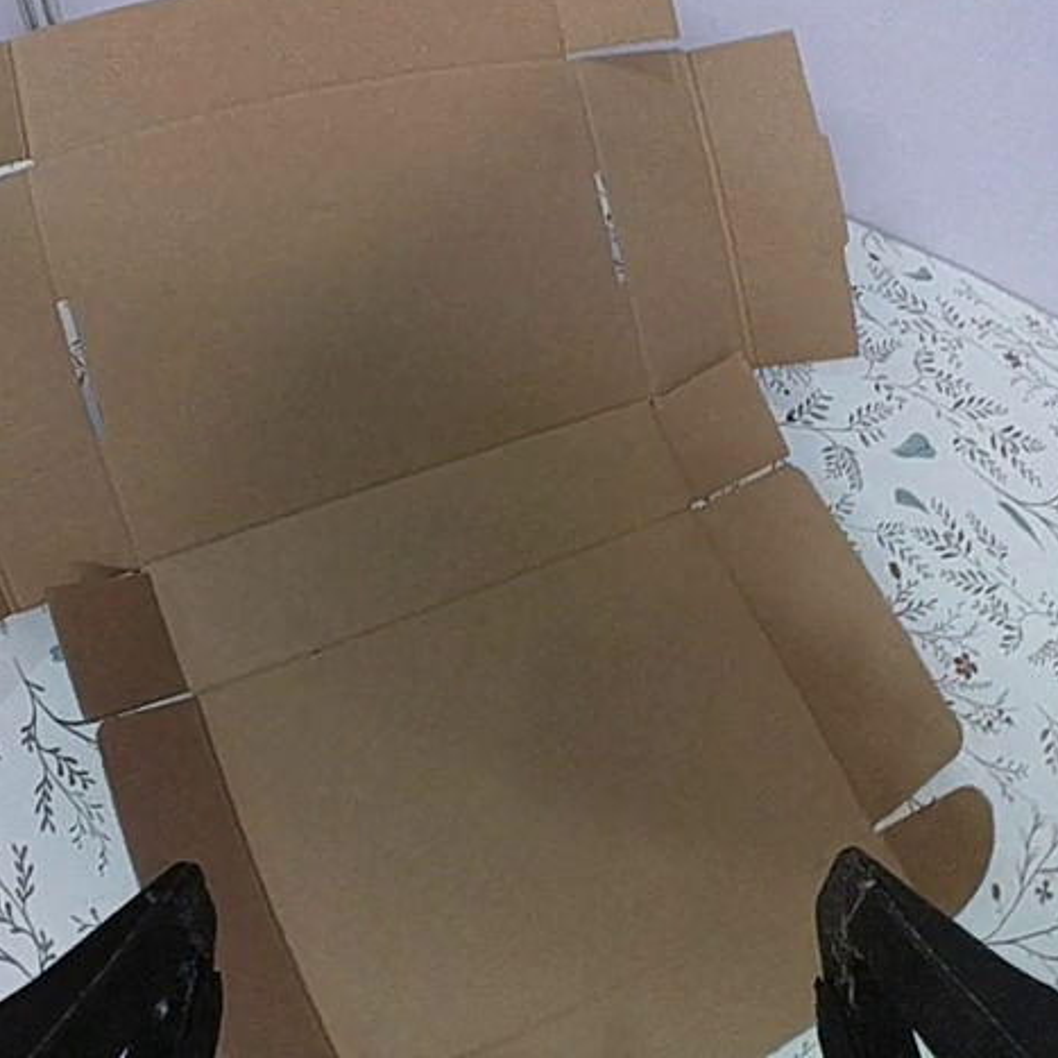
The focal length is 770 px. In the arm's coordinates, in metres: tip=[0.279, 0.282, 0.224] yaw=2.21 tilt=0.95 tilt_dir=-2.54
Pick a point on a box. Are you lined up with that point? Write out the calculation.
Box: pixel (515, 694)
Going straight down, the gripper lands at: (487, 909)
Offset right in the image ≈ 0.013 m
Offset up in the image ≈ 0.093 m
Image right, in the arm's axes = (cos(yaw), sin(yaw)) = (cos(2.21), sin(2.21)) = (-0.597, 0.803)
Image up, in the arm's axes = (-sin(yaw), cos(yaw)) = (-0.803, -0.597)
Move = offset right * image right + offset up * image up = 0.013 * (-0.597, 0.803) + 0.093 * (-0.803, -0.597) = (-0.082, -0.045) m
New position = tip + move = (0.279, 0.282) + (-0.082, -0.045) = (0.197, 0.237) m
Distance to move = sqrt((-0.082)^2 + (-0.045)^2) = 0.094 m
Lined up (within 0.02 m)? 0.094 >= 0.02, so no
